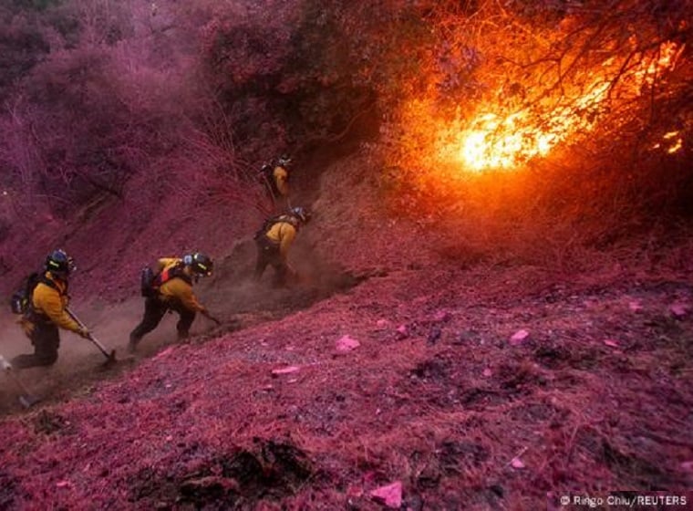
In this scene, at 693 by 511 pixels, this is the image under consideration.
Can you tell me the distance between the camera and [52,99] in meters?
16.9

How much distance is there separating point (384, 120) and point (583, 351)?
796cm

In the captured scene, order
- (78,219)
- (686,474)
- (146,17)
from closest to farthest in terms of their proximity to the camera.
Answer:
(686,474), (78,219), (146,17)

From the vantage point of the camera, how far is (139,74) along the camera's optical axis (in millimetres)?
15758

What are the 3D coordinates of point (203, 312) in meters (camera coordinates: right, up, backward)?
(-2.35, -0.94, -7.62)

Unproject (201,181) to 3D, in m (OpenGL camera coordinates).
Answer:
(-4.08, 2.10, -13.04)

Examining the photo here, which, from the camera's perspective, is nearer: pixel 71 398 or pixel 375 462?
pixel 375 462

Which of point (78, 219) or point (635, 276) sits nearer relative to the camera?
point (635, 276)

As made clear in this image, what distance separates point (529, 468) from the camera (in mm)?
2805

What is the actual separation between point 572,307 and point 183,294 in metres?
5.63

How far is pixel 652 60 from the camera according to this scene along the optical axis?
5.60m

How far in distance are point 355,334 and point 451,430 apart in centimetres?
255

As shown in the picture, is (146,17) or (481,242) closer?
(481,242)

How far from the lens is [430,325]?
218 inches

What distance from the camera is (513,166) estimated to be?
8.31 metres

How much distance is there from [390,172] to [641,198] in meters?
4.72

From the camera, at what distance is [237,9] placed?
41.5 feet

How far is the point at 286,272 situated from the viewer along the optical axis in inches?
363

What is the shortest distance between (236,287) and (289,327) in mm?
4112

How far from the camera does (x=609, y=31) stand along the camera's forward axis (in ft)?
18.9

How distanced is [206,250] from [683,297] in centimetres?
1052

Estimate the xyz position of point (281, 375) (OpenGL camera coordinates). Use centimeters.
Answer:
(-68, -126, -485)

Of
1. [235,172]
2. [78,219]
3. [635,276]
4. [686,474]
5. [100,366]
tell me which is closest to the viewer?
[686,474]
